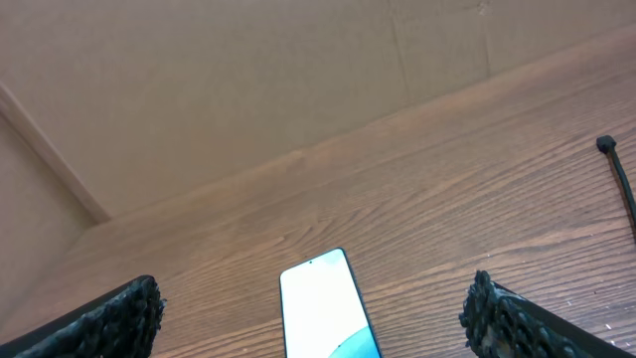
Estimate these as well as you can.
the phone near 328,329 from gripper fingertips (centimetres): 19.5
